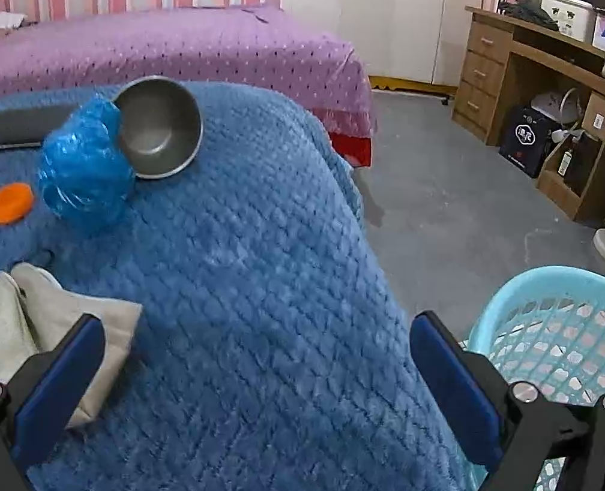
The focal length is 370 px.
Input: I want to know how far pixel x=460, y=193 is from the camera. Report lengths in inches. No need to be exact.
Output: About 54 inches.
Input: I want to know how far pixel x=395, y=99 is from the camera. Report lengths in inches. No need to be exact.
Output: About 90 inches.
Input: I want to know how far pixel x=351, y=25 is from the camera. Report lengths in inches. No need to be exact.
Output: About 83 inches.
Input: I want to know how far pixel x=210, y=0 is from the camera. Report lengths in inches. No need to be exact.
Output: About 90 inches.
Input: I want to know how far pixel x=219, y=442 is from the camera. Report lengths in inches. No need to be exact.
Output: About 5 inches.
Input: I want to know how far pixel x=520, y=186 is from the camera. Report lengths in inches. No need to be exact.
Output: About 60 inches.
